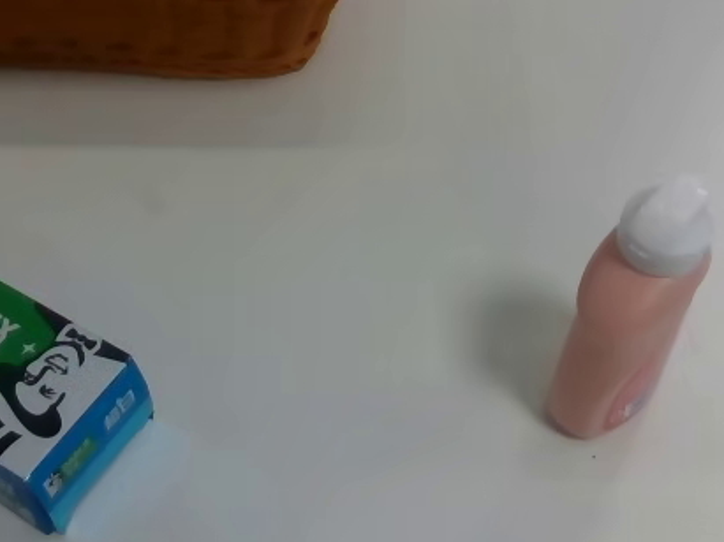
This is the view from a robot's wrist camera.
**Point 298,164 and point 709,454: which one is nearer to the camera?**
point 709,454

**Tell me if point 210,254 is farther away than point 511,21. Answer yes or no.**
no

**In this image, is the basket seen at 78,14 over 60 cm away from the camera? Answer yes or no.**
no

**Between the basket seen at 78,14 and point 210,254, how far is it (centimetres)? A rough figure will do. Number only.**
12

